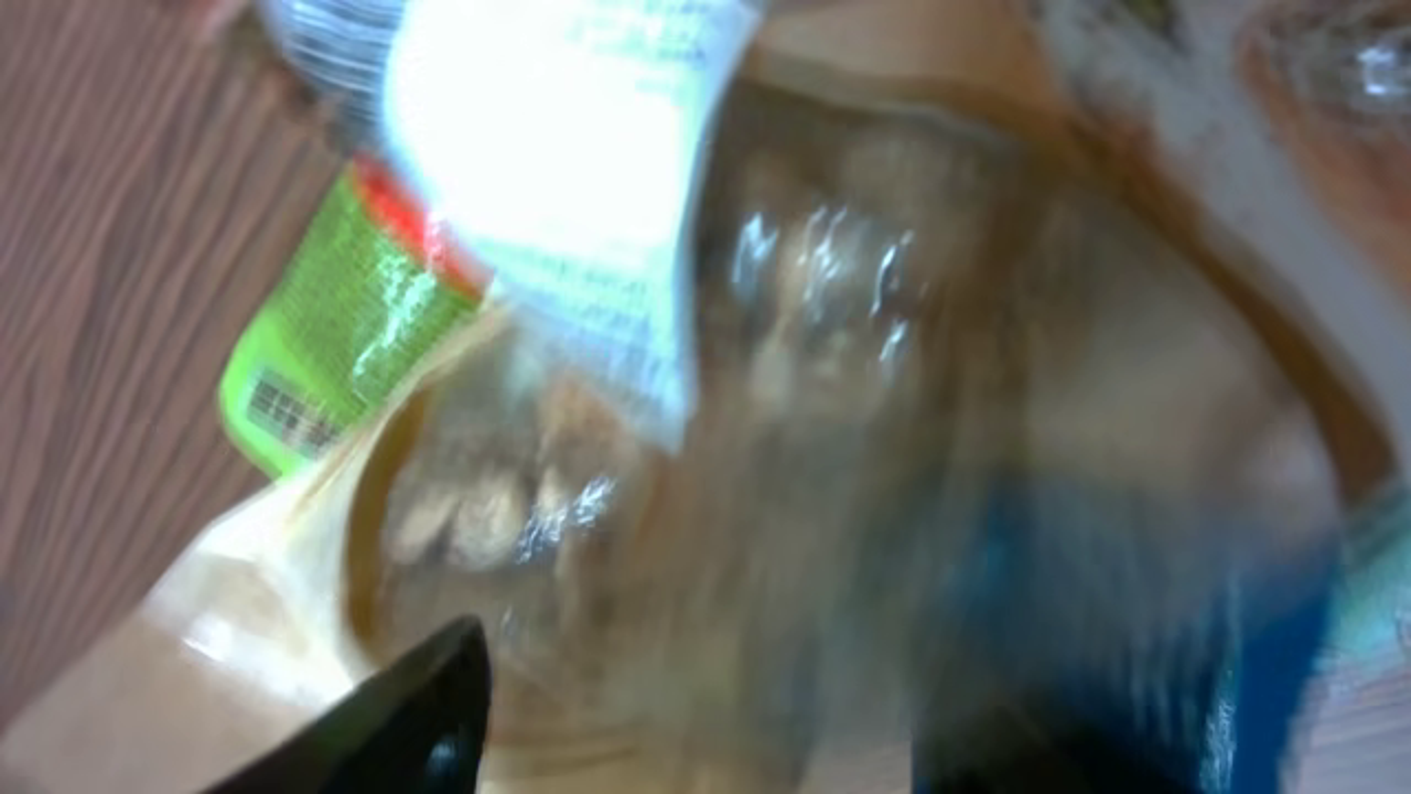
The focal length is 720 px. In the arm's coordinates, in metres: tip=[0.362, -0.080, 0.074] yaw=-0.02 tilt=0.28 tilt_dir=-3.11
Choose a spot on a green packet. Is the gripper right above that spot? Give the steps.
Green packet: at (309, 362)
Going straight down, the gripper lands at: (798, 403)
Offset right in the picture ≈ -0.096 m
Offset up in the picture ≈ 0.014 m
Picture right, in the arm's axes = (cos(yaw), sin(yaw)) = (cos(-0.02), sin(-0.02)) = (1.000, -0.020)
Picture up, in the arm's axes = (-sin(yaw), cos(yaw)) = (0.020, 1.000)
Move = offset right × picture right + offset up × picture up = -0.096 × (1.000, -0.020) + 0.014 × (0.020, 1.000) = (-0.096, 0.016) m
New position = tip + move = (0.362, -0.080) + (-0.096, 0.016) = (0.266, -0.064) m
Distance to move = √((-0.096)² + 0.016²) = 0.097 m
Lined up (within 0.02 m)? 0.097 ≥ 0.02, so no
